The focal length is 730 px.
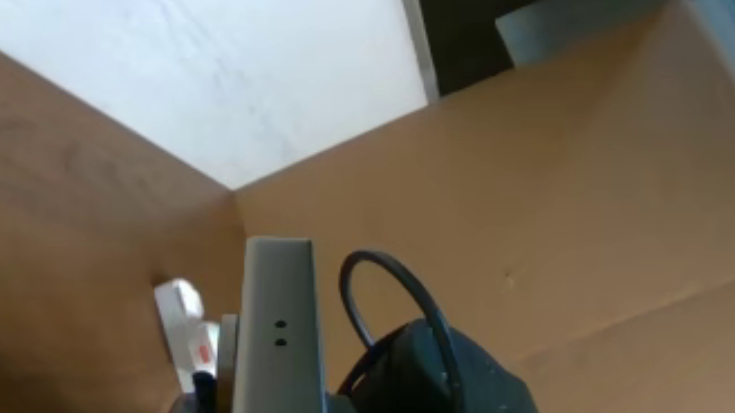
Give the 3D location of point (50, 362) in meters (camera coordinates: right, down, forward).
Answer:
(-0.237, 0.117, 0.526)

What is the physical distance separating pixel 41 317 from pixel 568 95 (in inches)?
33.71

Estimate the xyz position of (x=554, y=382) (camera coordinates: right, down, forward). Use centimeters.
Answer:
(25.6, 24.3, 105.6)

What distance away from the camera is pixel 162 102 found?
84.4 centimetres

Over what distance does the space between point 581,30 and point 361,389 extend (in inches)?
38.56

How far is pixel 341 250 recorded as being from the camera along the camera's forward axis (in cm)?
115.8

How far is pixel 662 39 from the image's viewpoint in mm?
1126

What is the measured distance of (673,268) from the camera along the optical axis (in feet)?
3.48

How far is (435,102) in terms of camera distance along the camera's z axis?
1185 mm

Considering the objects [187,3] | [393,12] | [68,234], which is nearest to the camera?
[68,234]

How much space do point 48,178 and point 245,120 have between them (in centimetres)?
39.0

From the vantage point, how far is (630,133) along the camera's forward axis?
110.6cm

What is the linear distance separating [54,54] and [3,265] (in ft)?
0.81

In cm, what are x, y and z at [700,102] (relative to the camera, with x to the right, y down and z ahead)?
(47.3, -15.1, 109.5)

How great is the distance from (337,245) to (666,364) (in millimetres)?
489

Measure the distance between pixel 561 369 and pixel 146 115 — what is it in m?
0.66

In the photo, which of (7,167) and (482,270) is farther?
(482,270)

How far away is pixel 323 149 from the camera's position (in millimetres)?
1203

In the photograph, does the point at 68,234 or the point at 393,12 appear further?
the point at 393,12

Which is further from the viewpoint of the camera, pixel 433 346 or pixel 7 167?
pixel 7 167

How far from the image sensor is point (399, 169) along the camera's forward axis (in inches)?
46.05

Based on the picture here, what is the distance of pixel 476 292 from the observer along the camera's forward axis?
110.3cm

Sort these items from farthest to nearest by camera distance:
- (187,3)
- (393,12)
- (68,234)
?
(393,12) > (187,3) > (68,234)
